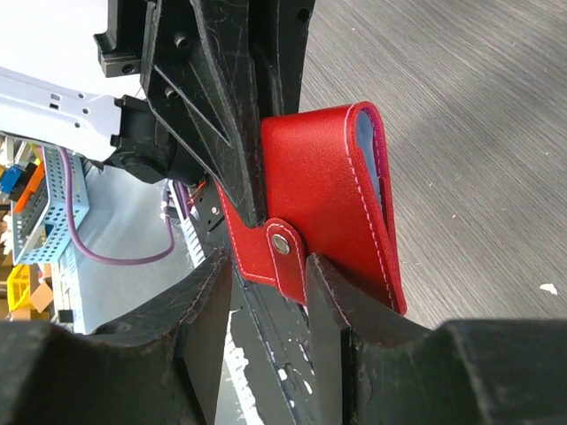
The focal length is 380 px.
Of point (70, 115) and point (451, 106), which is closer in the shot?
point (451, 106)

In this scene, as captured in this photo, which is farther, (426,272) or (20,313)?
(20,313)

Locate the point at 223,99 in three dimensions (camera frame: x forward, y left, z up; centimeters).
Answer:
(14.2, 2.2, 4.2)

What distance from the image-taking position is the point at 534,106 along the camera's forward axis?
0.961 ft

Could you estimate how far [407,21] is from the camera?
0.379 meters

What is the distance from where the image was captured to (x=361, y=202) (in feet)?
0.386

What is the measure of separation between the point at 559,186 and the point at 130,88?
0.714 meters

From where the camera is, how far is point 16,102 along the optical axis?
0.355 metres

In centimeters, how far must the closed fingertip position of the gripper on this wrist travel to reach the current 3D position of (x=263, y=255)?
2.5

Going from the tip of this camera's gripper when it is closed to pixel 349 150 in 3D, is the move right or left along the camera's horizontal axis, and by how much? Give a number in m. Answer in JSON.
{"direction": "right", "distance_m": 0.025}

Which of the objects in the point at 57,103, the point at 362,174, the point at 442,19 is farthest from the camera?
the point at 57,103

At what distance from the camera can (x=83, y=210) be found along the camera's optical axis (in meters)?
0.794

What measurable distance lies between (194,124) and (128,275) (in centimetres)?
54.2

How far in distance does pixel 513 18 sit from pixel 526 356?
369 mm

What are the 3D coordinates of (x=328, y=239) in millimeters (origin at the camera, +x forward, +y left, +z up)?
(135, -16, -9)

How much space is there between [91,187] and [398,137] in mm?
693

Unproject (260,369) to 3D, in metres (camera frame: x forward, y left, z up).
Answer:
(0.420, 0.025, -0.173)

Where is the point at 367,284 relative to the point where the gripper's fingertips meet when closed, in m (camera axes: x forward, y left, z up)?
(-0.019, -0.034, -0.007)

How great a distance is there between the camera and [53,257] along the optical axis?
834mm

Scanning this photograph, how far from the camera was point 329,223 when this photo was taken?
0.433 feet

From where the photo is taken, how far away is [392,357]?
0.047 meters

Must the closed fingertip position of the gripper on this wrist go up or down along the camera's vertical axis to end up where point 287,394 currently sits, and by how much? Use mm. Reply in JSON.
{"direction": "down", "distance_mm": 170}

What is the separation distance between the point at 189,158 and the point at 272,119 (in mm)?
378

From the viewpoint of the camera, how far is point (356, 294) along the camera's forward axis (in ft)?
0.317

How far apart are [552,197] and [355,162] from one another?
236mm

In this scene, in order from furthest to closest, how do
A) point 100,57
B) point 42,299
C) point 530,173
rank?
point 42,299 > point 530,173 > point 100,57

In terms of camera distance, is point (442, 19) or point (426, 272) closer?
point (426, 272)
